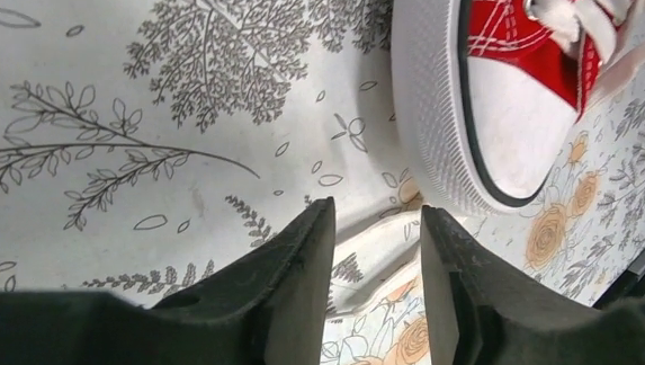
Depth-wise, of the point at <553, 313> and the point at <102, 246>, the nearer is the point at <553, 313>.
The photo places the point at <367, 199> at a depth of 18.6 cm.
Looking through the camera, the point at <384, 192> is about 19.0 cm away.
